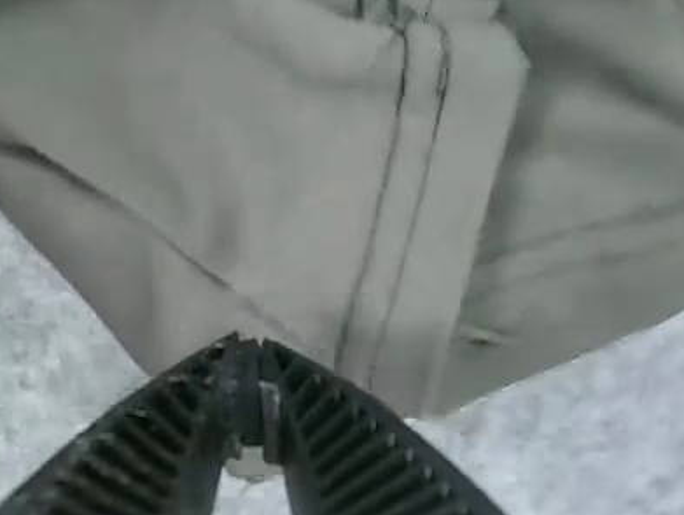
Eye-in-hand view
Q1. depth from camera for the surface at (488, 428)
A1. That's 20.6 centimeters.

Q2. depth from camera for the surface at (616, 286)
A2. That's 15.6 centimeters.

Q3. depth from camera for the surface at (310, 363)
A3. That's 12.5 centimeters.

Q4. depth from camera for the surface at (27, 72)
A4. That's 13.7 centimeters.

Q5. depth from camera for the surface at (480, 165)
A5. That's 14.3 centimeters.

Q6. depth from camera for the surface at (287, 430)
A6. That's 11.5 centimeters.

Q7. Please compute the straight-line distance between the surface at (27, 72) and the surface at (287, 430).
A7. approx 7.7 centimeters

